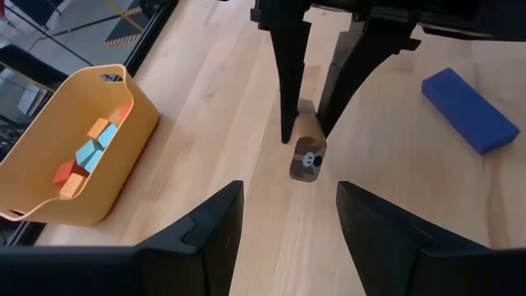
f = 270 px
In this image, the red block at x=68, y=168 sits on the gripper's left.
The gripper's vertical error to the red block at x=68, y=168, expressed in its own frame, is 8.6 cm down.
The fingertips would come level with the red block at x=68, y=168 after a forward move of 22.6 cm.
